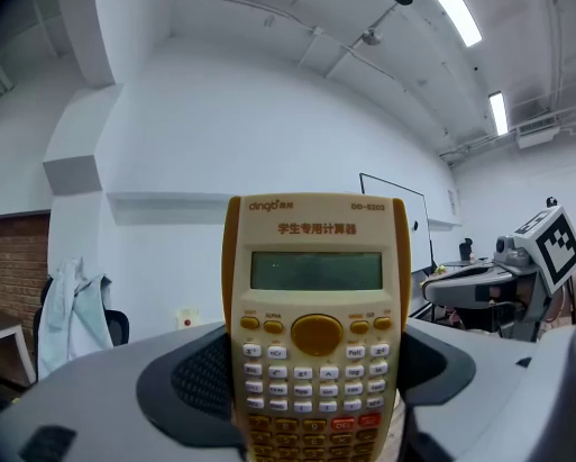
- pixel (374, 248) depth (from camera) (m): 0.06
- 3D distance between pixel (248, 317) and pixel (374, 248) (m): 0.06
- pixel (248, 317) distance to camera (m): 0.07
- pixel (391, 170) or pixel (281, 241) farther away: pixel (391, 170)
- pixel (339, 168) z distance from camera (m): 1.38
